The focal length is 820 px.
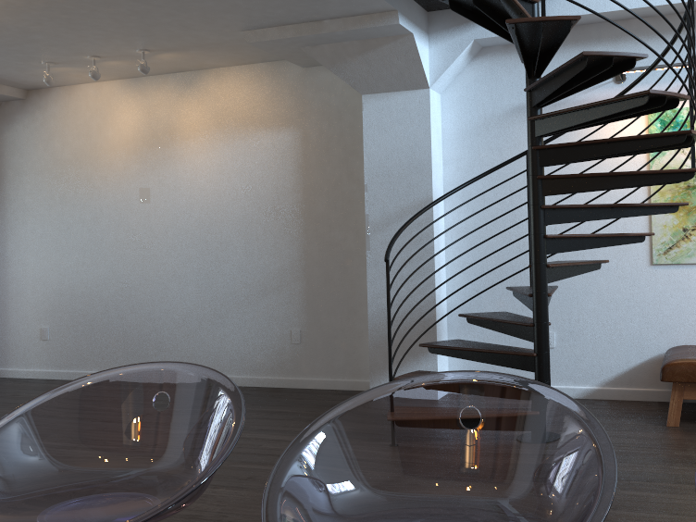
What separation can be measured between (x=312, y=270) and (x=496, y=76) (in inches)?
92.8

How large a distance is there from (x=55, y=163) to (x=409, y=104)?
3.98 metres

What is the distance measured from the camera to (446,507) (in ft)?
4.53

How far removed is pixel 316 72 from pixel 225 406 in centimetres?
613

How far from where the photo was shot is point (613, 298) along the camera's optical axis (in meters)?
6.39

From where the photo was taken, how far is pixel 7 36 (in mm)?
6578

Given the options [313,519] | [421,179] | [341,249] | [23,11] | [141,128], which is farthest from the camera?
[141,128]

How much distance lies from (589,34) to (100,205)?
4972mm

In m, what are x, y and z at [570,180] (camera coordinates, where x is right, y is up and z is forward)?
(1.39, 0.50, 5.06)

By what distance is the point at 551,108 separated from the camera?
21.5 feet

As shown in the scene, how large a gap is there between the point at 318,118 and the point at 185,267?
6.41 ft

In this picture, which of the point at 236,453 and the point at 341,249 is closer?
the point at 236,453

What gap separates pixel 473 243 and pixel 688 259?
1.70 m

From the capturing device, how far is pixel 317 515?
131cm

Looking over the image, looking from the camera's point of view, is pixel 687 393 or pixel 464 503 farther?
pixel 687 393

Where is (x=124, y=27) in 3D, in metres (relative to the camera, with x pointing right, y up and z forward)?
(-1.71, 1.79, 6.35)

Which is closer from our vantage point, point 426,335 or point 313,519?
point 313,519

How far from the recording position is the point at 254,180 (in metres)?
7.65

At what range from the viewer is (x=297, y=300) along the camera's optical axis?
750 centimetres

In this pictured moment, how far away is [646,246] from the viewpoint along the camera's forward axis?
6.27 metres

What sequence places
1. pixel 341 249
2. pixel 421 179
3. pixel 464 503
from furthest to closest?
pixel 341 249 > pixel 421 179 > pixel 464 503

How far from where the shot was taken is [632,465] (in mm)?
4508

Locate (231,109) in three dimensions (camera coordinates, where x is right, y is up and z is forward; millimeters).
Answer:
(-1086, 1421, 7737)
